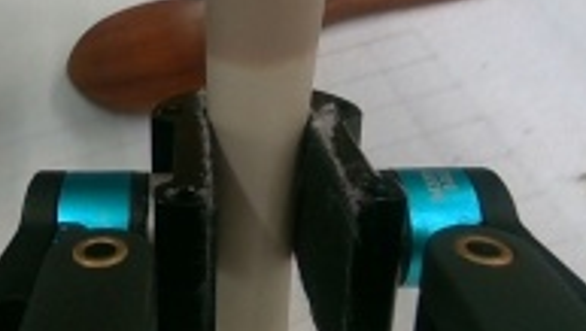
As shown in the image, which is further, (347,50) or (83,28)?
(83,28)

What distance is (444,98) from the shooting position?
11.24 inches

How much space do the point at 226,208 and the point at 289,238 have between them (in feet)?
0.037

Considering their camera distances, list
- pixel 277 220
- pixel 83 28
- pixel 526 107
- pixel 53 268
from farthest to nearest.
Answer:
pixel 83 28 → pixel 526 107 → pixel 277 220 → pixel 53 268

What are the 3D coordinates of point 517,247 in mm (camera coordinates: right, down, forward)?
(23, 8, 75)

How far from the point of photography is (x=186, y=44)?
300mm

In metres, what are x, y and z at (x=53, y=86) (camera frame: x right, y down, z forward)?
(-0.116, -0.038, 0.304)

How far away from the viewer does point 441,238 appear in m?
0.075

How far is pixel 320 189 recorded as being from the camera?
87 mm

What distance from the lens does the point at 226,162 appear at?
9.1 centimetres

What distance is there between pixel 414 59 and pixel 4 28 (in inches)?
8.38

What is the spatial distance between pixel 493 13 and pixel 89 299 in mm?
292

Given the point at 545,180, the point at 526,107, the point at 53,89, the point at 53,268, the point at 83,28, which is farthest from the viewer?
the point at 83,28

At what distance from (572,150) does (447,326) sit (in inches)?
8.52

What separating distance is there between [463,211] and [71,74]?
24.0cm

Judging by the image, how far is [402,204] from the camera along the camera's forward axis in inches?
3.06

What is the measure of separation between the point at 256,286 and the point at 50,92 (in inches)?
9.23

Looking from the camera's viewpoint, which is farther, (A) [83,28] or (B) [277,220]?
(A) [83,28]

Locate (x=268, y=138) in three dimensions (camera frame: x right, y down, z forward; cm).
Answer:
(-0.4, -0.4, 8.8)

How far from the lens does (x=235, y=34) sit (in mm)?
80

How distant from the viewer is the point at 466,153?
0.876ft

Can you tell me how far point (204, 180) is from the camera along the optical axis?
0.080 meters

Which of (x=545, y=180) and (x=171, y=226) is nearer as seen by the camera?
(x=171, y=226)
